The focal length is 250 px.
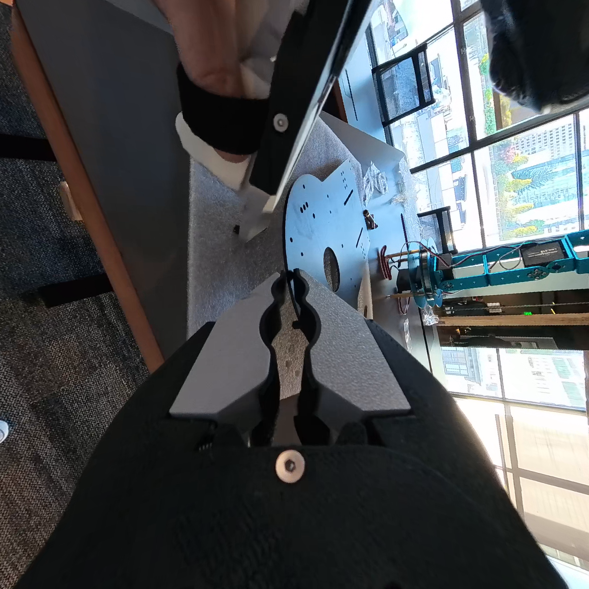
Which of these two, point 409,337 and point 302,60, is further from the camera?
point 409,337

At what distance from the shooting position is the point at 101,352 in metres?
0.962

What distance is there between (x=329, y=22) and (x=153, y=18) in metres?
0.159

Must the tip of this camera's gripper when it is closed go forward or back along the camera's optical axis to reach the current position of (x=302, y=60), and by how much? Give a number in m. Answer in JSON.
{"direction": "back", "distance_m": 0.076}

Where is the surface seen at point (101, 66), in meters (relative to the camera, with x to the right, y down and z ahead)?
(-0.102, -0.120, 0.130)

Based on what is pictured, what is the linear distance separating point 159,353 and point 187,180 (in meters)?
0.110

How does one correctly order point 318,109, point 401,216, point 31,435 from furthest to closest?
point 31,435 > point 401,216 > point 318,109

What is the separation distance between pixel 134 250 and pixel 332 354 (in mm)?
119

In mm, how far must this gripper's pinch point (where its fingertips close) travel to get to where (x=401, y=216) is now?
519

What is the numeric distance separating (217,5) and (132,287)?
0.403ft

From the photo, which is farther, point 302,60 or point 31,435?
point 31,435

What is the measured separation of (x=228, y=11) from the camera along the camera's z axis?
0.087m

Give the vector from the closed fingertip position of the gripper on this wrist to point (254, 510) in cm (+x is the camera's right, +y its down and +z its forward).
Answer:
(-0.6, 5.2, -10.9)

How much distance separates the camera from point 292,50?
77mm

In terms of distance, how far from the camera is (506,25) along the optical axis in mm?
79

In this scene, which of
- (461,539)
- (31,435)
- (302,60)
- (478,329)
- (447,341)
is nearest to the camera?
(461,539)

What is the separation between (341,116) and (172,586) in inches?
67.56

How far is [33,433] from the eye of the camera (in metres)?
0.802

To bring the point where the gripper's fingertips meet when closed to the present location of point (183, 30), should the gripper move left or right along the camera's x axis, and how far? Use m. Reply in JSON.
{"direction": "left", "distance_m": 0.038}

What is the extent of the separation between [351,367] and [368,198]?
1.293 feet

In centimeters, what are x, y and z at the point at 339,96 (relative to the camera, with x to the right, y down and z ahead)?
(24.6, -107.4, 134.2)

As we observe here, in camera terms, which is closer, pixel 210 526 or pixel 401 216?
pixel 210 526

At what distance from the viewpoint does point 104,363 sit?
0.966 m

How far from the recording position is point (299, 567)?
38 mm

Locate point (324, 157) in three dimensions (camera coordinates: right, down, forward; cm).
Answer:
(3.7, -16.7, 30.2)

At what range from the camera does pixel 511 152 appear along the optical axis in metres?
2.641

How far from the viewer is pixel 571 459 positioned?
323.7cm
